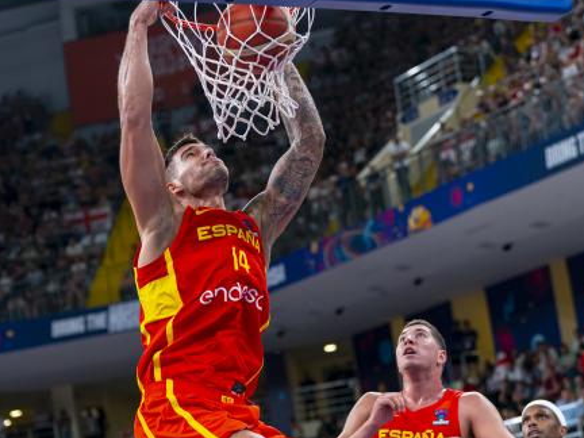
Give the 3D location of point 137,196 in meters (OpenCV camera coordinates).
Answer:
(-0.61, -0.09, 5.43)

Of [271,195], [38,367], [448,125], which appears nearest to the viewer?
[271,195]

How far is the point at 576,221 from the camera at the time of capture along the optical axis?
21.4 meters

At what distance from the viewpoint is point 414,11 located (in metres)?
5.66

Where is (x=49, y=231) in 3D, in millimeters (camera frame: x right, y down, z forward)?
(-4931, 261, 28141)

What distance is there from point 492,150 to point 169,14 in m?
14.2

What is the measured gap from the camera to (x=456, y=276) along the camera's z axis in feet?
80.8

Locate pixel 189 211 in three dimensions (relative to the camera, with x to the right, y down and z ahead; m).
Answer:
(-0.41, -0.03, 5.58)

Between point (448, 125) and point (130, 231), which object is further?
point (130, 231)

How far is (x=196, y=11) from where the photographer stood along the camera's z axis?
6262mm

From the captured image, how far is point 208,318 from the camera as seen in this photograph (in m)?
5.40

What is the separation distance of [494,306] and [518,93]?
6135 millimetres

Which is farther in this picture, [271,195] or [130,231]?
[130,231]

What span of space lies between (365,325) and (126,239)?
16.9 feet

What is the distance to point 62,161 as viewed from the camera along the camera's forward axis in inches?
1185

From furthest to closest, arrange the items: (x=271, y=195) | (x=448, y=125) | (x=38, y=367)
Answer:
(x=38, y=367) → (x=448, y=125) → (x=271, y=195)

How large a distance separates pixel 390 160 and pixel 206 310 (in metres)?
19.0

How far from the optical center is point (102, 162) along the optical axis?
97.9 feet

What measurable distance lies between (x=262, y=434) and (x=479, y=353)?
20.8 metres

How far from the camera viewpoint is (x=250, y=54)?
6.16 meters

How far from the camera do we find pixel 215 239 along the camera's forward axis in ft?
18.2

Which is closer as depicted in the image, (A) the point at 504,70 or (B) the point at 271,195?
(B) the point at 271,195

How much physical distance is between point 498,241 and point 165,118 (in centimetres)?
1071
